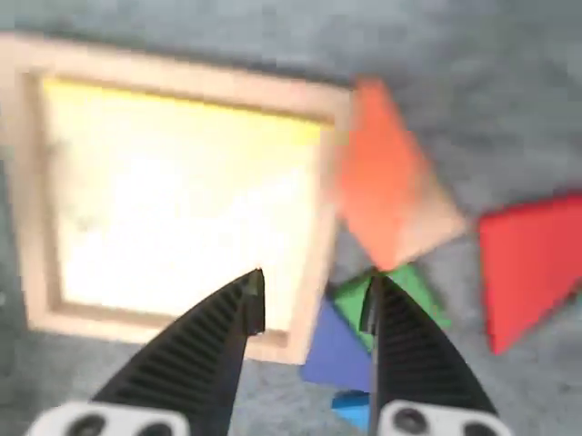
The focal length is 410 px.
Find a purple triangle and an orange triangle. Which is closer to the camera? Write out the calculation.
Purple triangle: pixel (336, 355), depth ≈ 18.4 cm
Orange triangle: pixel (378, 182), depth ≈ 15.3 cm
Compare the depths: 15.3 < 18.4
Closer: orange triangle
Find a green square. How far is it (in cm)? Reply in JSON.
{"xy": [415, 285], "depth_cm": 17.2}
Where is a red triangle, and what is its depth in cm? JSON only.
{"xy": [532, 263], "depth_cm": 16.6}
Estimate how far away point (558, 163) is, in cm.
15.6
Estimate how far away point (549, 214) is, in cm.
15.7
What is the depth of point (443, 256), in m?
0.173
